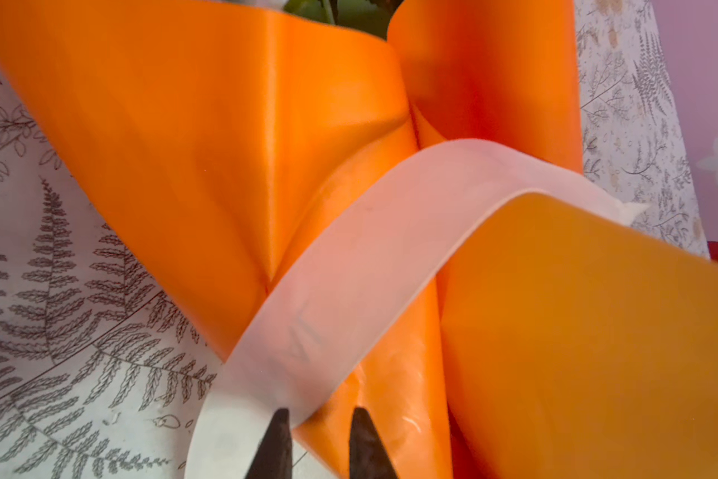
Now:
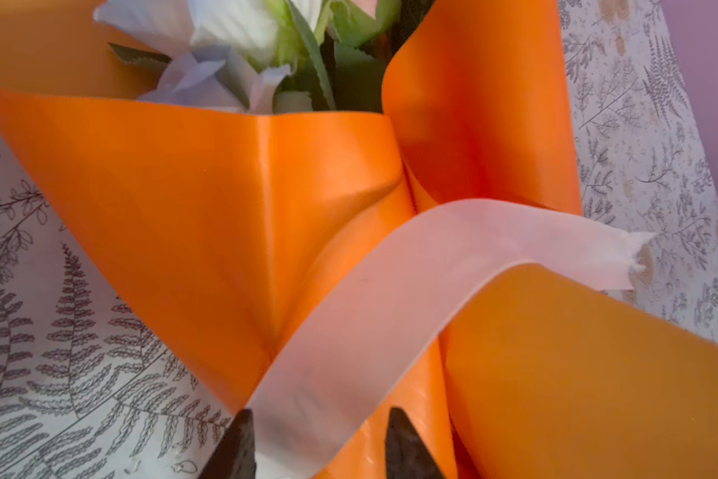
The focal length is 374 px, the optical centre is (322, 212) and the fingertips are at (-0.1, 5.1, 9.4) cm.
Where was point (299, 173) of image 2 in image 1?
[305, 88]
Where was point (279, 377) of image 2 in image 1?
[275, 311]
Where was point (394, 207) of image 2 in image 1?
[399, 143]
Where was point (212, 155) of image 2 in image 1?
[213, 56]
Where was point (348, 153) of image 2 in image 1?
[356, 77]
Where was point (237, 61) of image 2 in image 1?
out of view
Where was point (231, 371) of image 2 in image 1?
[224, 305]
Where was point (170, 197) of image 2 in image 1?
[164, 105]
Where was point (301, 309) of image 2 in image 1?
[299, 243]
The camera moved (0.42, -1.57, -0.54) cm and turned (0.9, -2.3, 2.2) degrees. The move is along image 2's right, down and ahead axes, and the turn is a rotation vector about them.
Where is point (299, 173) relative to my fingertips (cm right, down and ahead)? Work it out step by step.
Same point in image 1: (305, 88)
Lens distortion: small
With the camera's turn undone = (305, 88) rotated by (-0.9, 2.3, -2.2) degrees = (315, 95)
Shift in y = 95 - 173 = -78 px
Pixels from centre = 95 - 212 = -117 px
Depth = (focal length * move down - pixels from centre * move ahead) / shift = (374 * (-1.57) - (-117) * (-0.54)) / (-78) = (-587.18 - 63.18) / (-78) = -650.36 / (-78) = 8.3 cm
Right of the camera = (x - centre x) * depth / focal length = (299 - 322) * 8.3 / 374 = -0.5 cm
Down from the camera = (y - centre y) * depth / focal length = (173 - 212) * 8.3 / 374 = -0.9 cm
Offset = (right, down, depth) - fingertips = (-0.5, -0.9, 8.3) - (-0.1, 5.1, 9.4) = (-0.4, -6.0, -1.1) cm
Between the fingers? no
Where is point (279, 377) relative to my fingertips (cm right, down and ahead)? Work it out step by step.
Same point in image 1: (275, 311)
Lens distortion: small, but non-square pixels can throw off triangulation
Depth: about 9.4 cm
Right of the camera: about -1.1 cm
Down from the camera: about 3.8 cm
Offset = (right, down, depth) - fingertips = (-1.1, 3.8, 9.4) - (-0.1, 5.1, 9.4) = (-1.0, -1.3, 0.0) cm
Between the fingers? maybe
